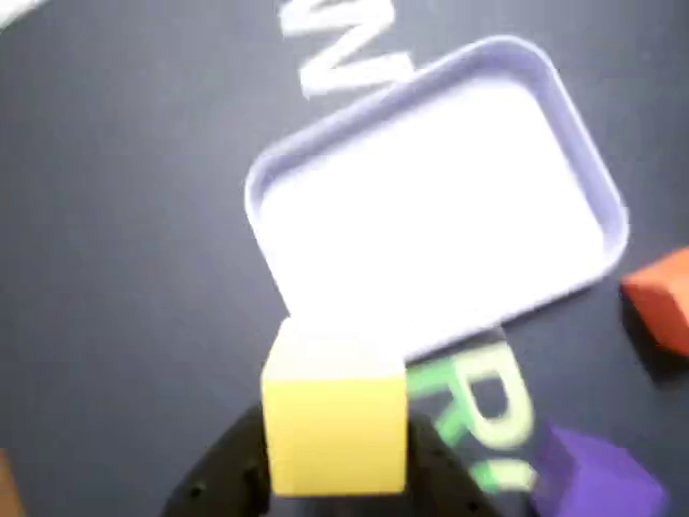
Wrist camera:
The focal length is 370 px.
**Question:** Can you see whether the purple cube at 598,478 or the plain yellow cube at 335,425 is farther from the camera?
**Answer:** purple cube

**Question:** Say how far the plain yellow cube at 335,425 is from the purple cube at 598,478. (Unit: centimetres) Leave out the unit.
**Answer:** 9.6

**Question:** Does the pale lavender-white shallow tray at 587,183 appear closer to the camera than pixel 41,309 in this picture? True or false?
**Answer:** True.

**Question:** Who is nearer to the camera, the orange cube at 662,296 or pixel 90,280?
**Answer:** orange cube at 662,296

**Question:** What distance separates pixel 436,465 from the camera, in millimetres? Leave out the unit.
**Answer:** 81

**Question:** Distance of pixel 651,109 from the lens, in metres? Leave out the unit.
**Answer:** 0.144

